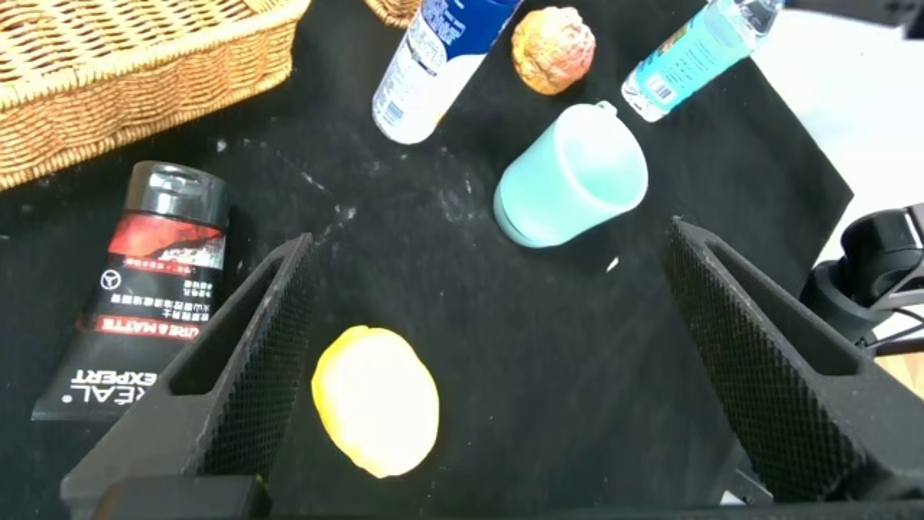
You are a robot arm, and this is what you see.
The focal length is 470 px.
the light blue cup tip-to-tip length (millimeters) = 111
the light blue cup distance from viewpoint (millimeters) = 295
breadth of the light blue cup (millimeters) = 72
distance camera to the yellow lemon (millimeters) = 236
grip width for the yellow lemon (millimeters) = 59
